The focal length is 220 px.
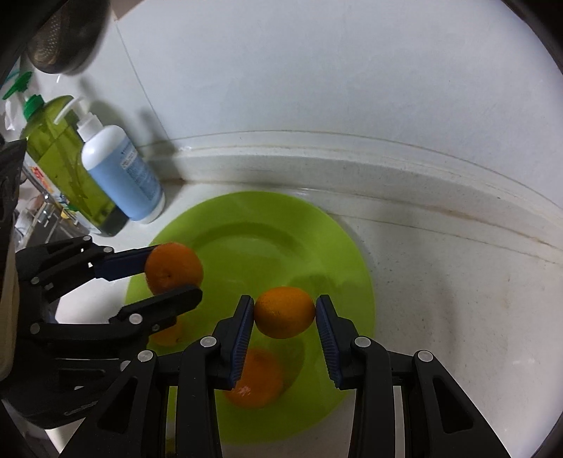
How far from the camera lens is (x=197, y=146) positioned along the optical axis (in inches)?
9.02

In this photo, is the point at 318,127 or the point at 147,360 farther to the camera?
the point at 318,127

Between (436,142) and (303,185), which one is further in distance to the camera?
(303,185)

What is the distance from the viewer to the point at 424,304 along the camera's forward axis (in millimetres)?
149

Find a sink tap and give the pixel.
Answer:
(42, 211)

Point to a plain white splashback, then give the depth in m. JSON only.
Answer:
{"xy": [316, 88], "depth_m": 0.144}

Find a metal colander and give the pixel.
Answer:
(60,39)

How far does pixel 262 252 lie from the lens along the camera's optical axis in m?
0.190

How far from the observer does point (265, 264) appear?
0.185 metres

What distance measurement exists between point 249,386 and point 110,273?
11.6 cm

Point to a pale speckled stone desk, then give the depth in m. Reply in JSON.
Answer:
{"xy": [440, 288], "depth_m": 0.153}

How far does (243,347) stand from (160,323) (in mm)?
49

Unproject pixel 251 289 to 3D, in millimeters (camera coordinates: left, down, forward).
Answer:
(28, 39, 175)

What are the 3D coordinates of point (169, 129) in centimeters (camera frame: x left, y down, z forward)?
(14.2, -13.9, 21.3)

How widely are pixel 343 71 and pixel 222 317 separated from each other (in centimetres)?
21.9

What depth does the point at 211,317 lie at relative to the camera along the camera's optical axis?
167 millimetres

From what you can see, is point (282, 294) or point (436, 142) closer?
point (282, 294)

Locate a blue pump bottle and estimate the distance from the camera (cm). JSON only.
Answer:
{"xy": [122, 176], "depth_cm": 17.6}

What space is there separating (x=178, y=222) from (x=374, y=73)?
8.90 inches

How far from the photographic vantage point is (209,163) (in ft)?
0.768

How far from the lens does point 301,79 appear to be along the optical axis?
139 mm

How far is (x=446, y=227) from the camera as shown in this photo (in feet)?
0.591
